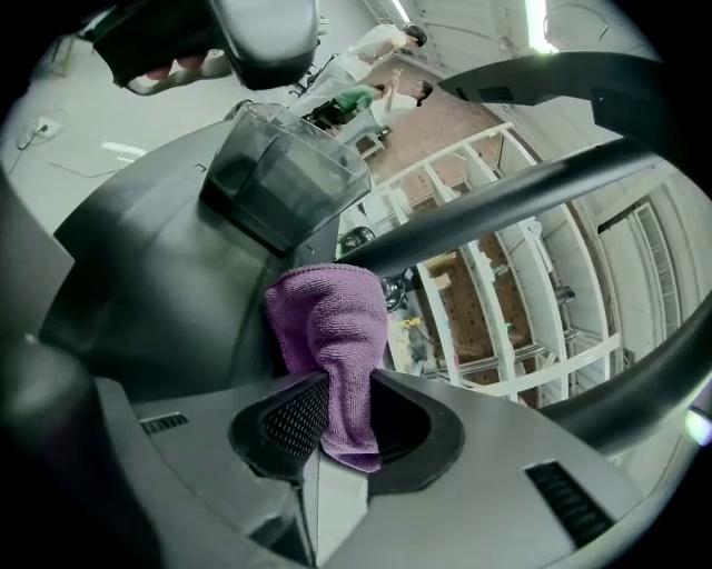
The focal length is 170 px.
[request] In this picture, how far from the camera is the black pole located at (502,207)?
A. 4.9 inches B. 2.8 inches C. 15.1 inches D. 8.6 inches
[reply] A.
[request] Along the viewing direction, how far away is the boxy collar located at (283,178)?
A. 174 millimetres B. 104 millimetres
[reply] B.
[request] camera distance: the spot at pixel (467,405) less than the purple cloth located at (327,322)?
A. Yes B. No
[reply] A.
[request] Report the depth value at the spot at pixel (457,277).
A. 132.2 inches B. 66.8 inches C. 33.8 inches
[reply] B.
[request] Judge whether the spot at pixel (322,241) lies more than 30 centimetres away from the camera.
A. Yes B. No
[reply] B.
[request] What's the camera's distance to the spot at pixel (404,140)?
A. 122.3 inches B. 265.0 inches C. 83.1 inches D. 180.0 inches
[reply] C.
